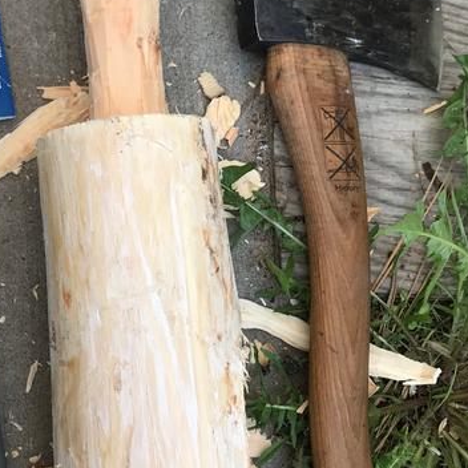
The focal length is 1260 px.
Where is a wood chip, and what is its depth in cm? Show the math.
Position in the image: (303, 342)
Opposite edges: (239, 310), (436, 379)
Span in pixels = sqrt((436 - 239)**2 + (379 - 310)**2) = 209 px
Actual span ~ 12.7 cm
Distance from the camera = focal length * actual span / span in pixels = 1260 * 12.7 / 209 = 76.6 cm
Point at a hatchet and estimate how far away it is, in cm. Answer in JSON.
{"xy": [335, 235], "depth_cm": 74.4}
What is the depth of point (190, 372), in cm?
64.1
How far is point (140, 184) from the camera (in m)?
0.644
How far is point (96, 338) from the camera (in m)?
0.647
